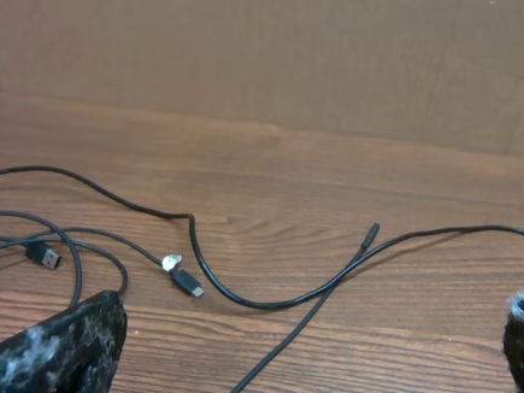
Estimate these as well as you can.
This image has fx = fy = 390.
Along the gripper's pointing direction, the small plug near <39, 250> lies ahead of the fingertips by 7.3 in.
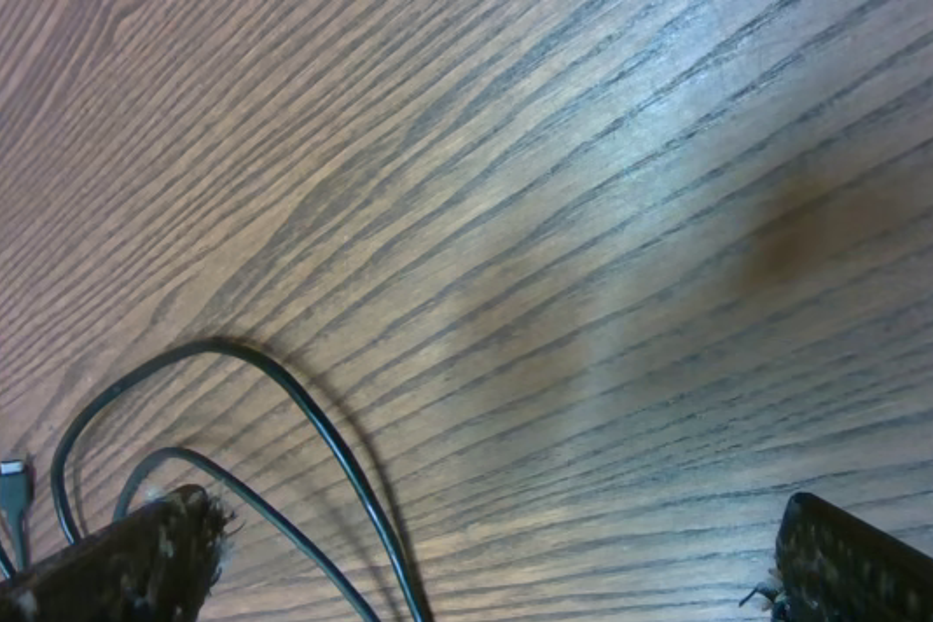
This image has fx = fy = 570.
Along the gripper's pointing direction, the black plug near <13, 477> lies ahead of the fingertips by 5.7 in.
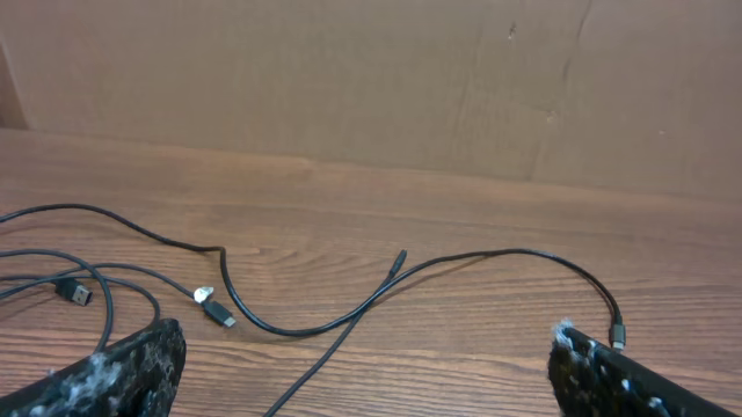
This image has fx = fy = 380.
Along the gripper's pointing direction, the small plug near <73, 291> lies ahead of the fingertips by 6.7 in.
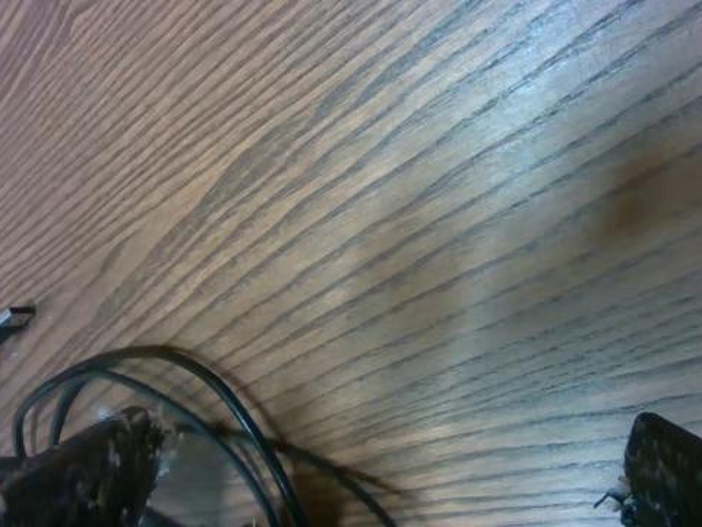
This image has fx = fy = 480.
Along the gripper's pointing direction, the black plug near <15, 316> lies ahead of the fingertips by 5.4 in.
